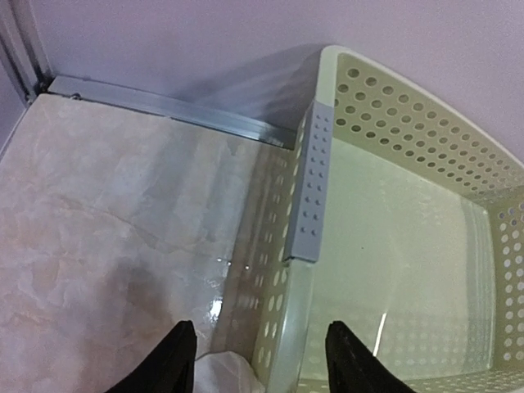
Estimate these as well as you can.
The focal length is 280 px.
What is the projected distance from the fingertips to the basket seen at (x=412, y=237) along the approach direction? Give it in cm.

11.9

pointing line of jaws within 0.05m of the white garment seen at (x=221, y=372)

no

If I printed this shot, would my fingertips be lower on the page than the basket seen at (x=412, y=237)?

yes

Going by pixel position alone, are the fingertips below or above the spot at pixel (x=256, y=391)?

above

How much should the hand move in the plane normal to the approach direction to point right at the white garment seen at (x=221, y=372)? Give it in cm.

left 2.3, down 6.6

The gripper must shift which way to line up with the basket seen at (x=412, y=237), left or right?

right

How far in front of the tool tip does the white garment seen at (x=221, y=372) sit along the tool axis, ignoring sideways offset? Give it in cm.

1.9

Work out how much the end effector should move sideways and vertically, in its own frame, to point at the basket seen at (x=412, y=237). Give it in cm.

right 13.2, down 4.0

